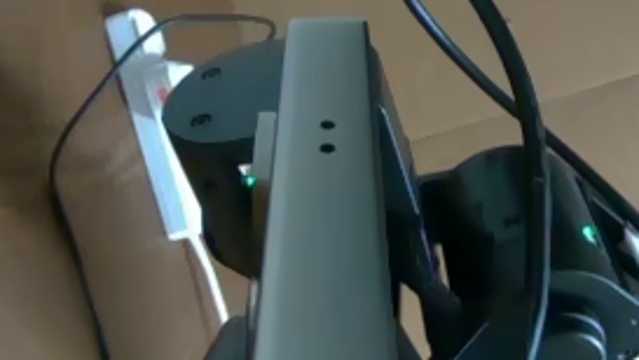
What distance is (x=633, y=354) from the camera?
25.6 centimetres

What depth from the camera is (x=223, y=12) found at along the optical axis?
3.418 feet

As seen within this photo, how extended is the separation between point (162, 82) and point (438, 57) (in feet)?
1.470

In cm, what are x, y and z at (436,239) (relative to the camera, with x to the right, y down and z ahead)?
(4.2, 2.1, 27.6)

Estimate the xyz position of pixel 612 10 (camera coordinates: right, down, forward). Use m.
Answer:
(0.368, -0.213, 0.929)

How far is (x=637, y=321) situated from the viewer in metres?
0.253

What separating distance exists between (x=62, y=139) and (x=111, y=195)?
0.074 metres

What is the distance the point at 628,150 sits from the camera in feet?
3.109

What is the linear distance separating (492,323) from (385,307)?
166mm

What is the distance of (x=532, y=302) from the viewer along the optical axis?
23.3 cm

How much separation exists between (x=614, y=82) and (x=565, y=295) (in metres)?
0.774

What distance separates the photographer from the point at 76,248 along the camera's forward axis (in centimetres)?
53.9

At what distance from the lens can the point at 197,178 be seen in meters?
0.227

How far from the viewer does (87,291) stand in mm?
543

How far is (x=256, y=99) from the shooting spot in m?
0.231

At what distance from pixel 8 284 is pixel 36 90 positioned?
150 millimetres

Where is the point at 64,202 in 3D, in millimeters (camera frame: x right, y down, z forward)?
(-178, 14, 541)

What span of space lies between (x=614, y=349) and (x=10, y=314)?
0.343 metres
